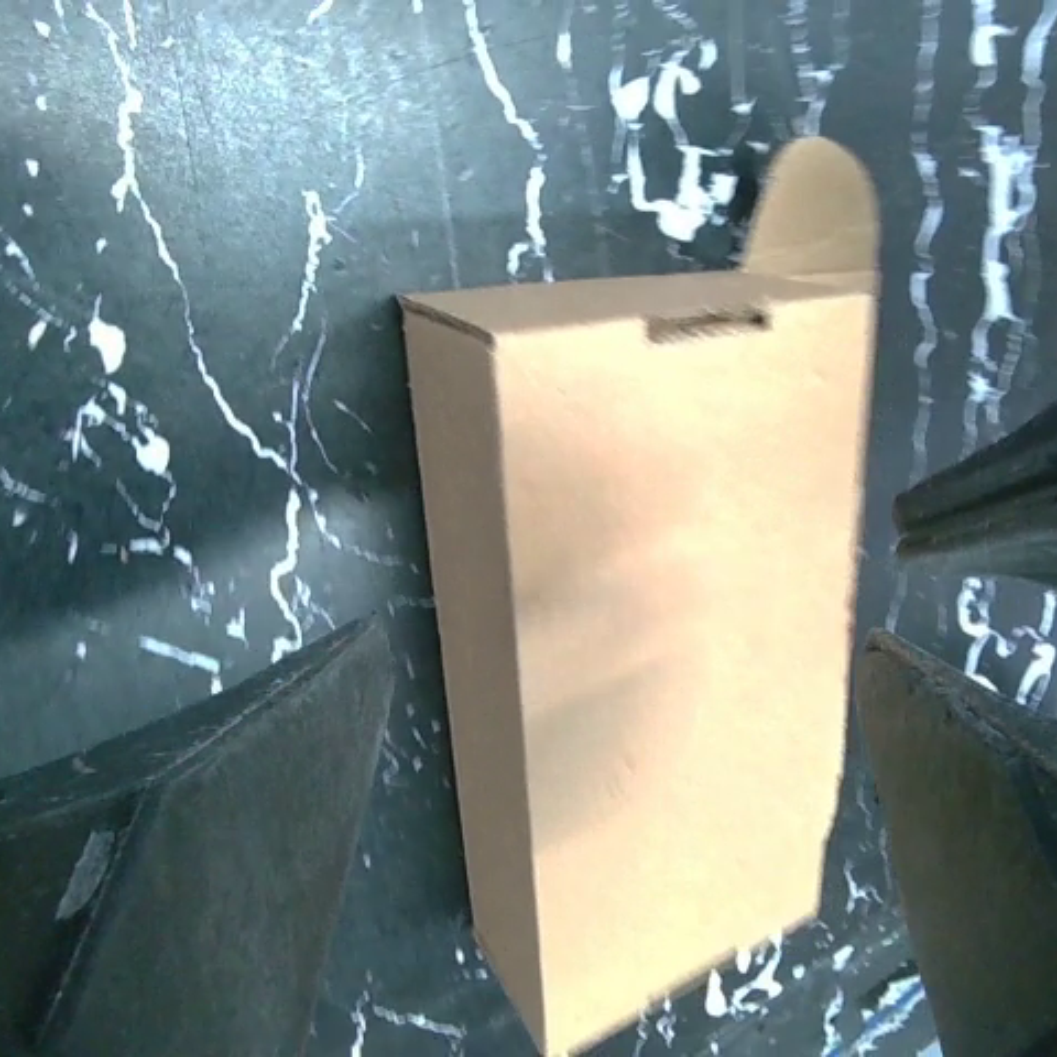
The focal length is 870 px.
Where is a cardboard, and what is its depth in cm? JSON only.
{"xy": [641, 445], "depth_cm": 16.8}
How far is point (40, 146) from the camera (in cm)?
14.5
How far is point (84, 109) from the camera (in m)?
0.146
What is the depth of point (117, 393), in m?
0.162
